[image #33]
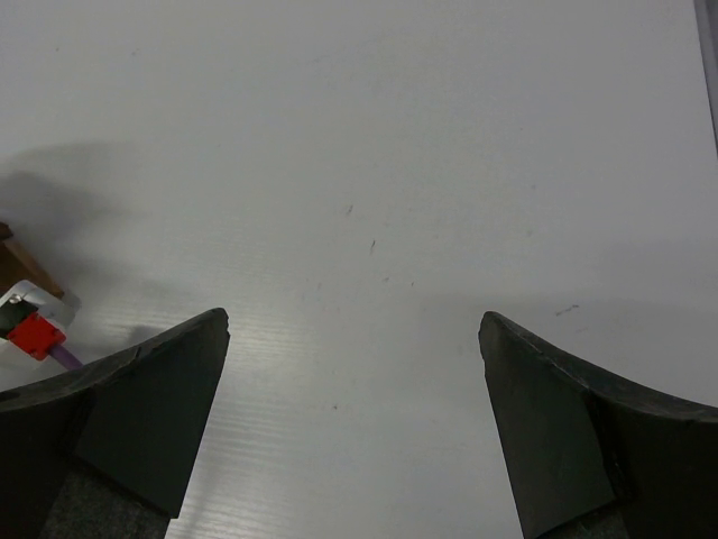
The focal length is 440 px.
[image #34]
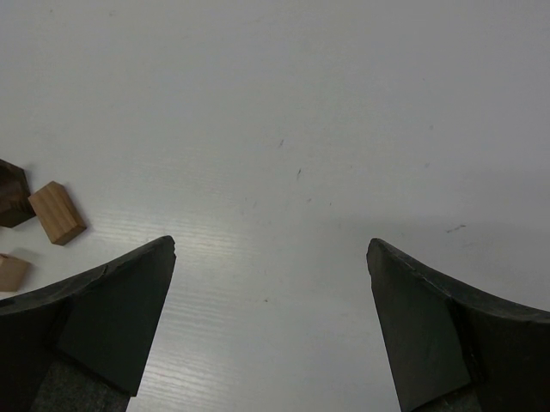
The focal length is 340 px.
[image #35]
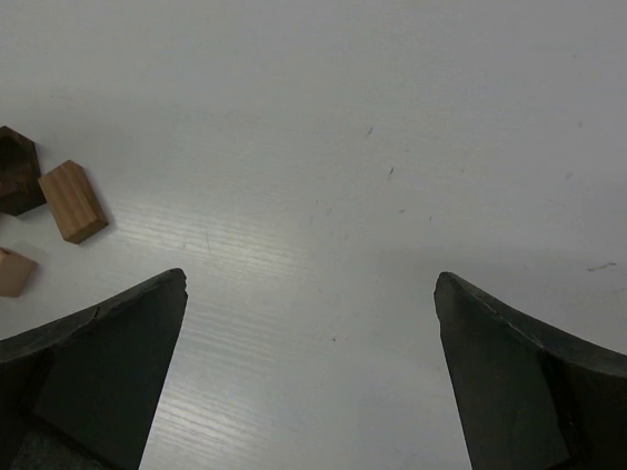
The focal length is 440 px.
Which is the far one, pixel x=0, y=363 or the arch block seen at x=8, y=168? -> the arch block seen at x=8, y=168
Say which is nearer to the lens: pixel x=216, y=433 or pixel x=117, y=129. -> pixel x=216, y=433
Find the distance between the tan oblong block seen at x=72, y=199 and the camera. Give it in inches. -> 13.0in
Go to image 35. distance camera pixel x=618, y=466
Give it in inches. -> 2.3in
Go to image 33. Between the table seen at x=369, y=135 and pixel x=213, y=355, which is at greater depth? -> the table seen at x=369, y=135
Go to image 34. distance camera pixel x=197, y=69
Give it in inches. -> 14.5in
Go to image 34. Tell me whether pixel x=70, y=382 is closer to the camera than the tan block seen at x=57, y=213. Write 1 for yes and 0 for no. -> 1
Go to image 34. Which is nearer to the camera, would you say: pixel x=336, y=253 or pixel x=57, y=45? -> pixel x=336, y=253
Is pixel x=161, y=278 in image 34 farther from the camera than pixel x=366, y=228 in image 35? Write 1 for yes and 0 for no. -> 0
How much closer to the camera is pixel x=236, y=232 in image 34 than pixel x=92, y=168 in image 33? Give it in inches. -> 2.7in
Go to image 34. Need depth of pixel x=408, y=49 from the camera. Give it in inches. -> 13.7in
